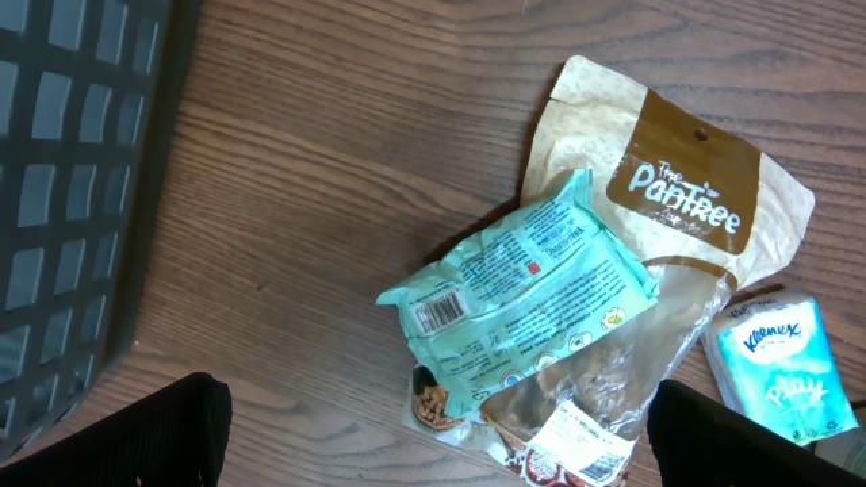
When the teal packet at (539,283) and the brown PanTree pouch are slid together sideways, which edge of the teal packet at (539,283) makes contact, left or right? right
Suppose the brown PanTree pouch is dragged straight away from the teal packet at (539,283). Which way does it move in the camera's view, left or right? right
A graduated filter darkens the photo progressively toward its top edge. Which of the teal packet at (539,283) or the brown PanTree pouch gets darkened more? the brown PanTree pouch
